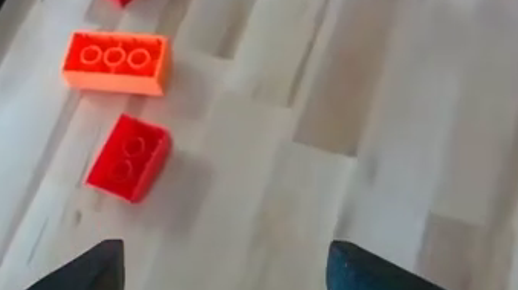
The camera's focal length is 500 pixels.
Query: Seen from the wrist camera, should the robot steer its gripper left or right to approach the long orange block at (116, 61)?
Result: left
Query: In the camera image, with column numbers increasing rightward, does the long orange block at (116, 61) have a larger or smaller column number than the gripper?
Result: smaller
